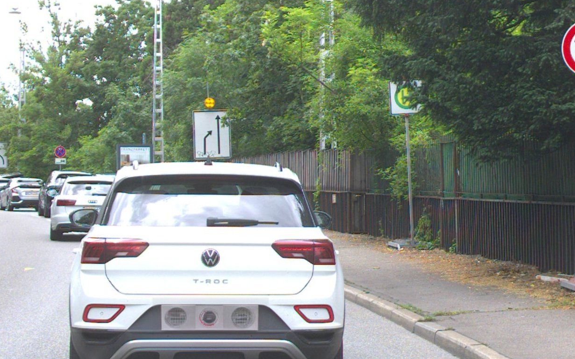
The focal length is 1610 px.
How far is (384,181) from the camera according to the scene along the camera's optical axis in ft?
118

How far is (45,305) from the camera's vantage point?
697 inches

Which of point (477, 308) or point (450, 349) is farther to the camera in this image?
point (477, 308)

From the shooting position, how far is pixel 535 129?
66.2ft

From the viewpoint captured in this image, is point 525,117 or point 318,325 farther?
point 525,117

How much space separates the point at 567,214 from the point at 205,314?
37.7 feet

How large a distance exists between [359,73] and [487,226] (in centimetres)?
784

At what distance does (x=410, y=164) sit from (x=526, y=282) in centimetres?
1002

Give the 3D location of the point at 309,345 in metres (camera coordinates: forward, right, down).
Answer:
(9.53, 0.13, 0.98)

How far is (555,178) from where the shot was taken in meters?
21.0

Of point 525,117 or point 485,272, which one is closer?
point 525,117

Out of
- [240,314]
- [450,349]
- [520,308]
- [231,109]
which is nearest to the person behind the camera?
[240,314]

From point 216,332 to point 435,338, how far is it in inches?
211

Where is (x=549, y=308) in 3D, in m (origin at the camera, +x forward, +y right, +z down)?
(15.73, 2.58, 1.26)

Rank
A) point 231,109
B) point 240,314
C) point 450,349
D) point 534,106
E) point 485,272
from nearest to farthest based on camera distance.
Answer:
point 240,314
point 450,349
point 534,106
point 485,272
point 231,109

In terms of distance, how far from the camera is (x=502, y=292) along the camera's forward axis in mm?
18132

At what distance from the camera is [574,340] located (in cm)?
1307

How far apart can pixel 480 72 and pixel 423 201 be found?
582 cm

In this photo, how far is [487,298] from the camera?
17315 millimetres

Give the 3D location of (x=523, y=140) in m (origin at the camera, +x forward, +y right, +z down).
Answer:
(20.11, 2.97, -0.49)

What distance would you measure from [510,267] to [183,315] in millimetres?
12771

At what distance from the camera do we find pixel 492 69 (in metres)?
19.2

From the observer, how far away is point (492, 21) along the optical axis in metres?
19.3
